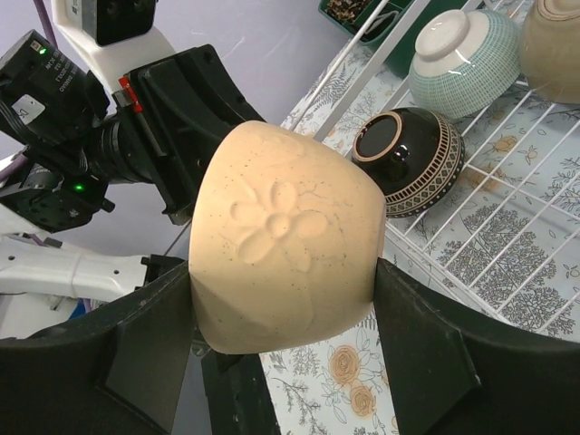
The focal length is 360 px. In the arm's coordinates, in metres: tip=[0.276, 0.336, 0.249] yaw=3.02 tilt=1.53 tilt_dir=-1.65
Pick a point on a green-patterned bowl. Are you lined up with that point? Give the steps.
Green-patterned bowl: at (466, 61)
Where the gripper would land if it went straight down: (493, 369)
Offset right in the image ≈ 0.087 m, after correcting for the viewing angle (in raw pixels, the point is left of the landing spot)
Offset up in the image ≈ 0.225 m
Image right, in the arm's axes = (cos(yaw), sin(yaw)) = (cos(3.02), sin(3.02)) = (-0.993, 0.121)
Image up, in the arm's axes = (-sin(yaw), cos(yaw)) = (-0.121, -0.993)
Move = offset right · image right + offset up · image up = 0.087 · (-0.993, 0.121) + 0.225 · (-0.121, -0.993) = (-0.114, -0.213) m
Target = tip + move = (0.276, 0.336) + (-0.114, -0.213) = (0.162, 0.123) m
Length of the move = √((-0.114)² + (-0.213)²) = 0.242 m
Lined up (within 0.02 m)? 0.242 ≥ 0.02, so no
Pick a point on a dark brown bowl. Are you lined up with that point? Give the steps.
Dark brown bowl: at (408, 149)
Where the gripper would land if it went straight down: (493, 369)
Offset right in the image ≈ 0.019 m, after correcting for the viewing angle (in raw pixels, the point is left of the landing spot)
Offset up in the image ≈ 0.158 m
Image right, in the arm's axes = (cos(yaw), sin(yaw)) = (cos(3.02), sin(3.02)) = (-0.993, 0.121)
Image up, in the arm's axes = (-sin(yaw), cos(yaw)) = (-0.121, -0.993)
Move = offset right · image right + offset up · image up = 0.019 · (-0.993, 0.121) + 0.158 · (-0.121, -0.993) = (-0.038, -0.155) m
Target = tip + move = (0.276, 0.336) + (-0.038, -0.155) = (0.238, 0.181) m
Length of the move = √((-0.038)² + (-0.155)²) = 0.160 m
Lined up (within 0.02 m)? 0.160 ≥ 0.02, so no
